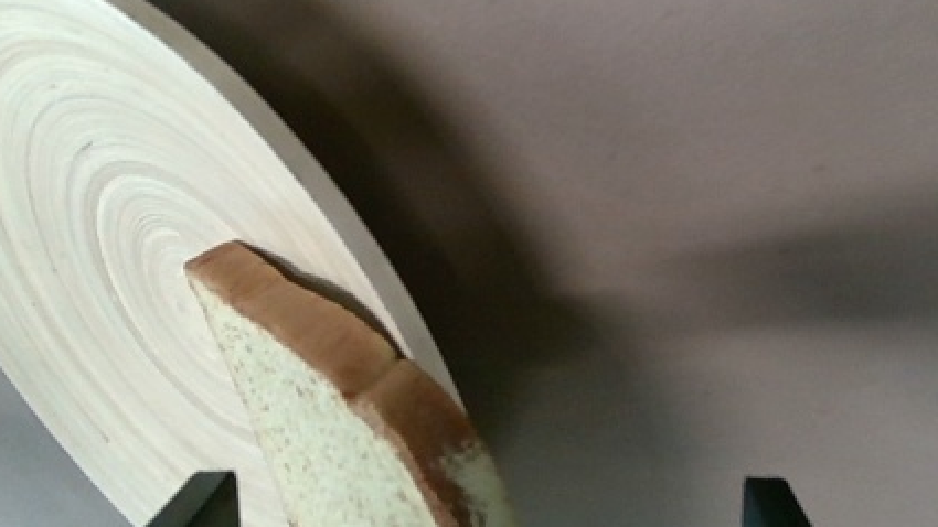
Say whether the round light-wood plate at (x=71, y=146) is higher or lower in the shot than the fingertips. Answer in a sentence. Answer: The round light-wood plate at (x=71, y=146) is higher in the shot.
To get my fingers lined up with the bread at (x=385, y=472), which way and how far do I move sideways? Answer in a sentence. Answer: Centering the tool tip on the bread at (x=385, y=472) calls for a sideways translation of 3.0 cm to the left.
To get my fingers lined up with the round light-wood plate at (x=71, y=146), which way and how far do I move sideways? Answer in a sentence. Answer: Centering the tool tip on the round light-wood plate calls for a sideways translation of 16.3 cm to the left.
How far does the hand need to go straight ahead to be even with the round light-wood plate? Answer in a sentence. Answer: Only counting the approach direction, the round light-wood plate is forward of the fingertip plane by 15.3 cm.
